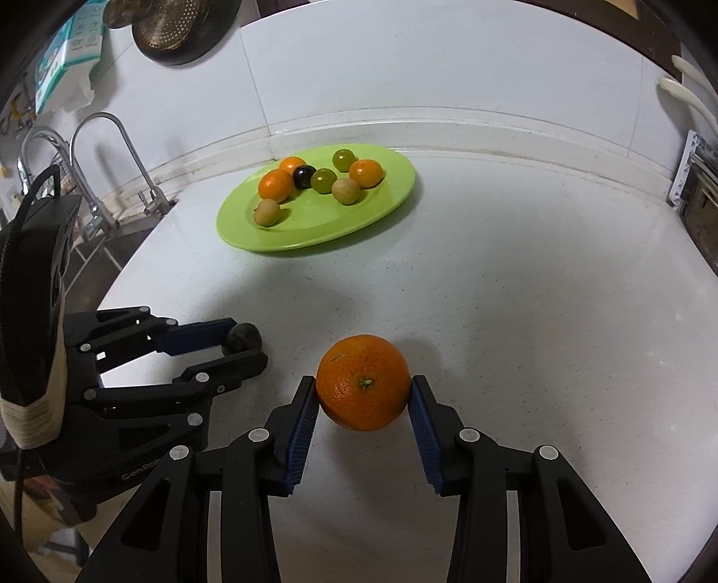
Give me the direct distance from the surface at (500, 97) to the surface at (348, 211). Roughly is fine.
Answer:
My estimate is 11 inches.
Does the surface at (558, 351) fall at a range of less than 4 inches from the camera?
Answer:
No.
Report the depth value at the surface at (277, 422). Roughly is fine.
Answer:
Close to 3 inches.
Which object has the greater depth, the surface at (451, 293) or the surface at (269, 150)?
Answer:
The surface at (269, 150), I'd say.
